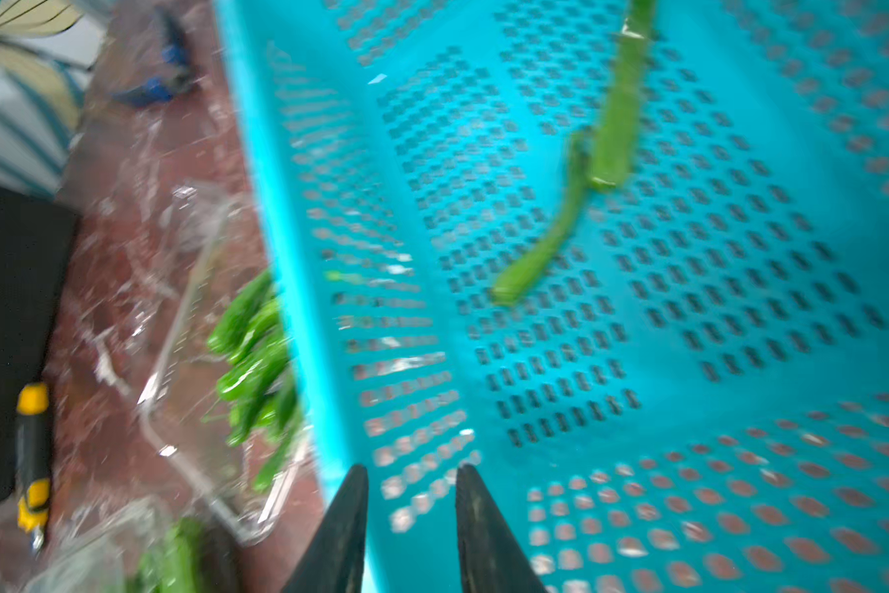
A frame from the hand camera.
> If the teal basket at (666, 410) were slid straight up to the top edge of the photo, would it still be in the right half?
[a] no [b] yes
[b] yes
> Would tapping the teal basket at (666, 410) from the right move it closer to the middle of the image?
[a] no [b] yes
[b] yes
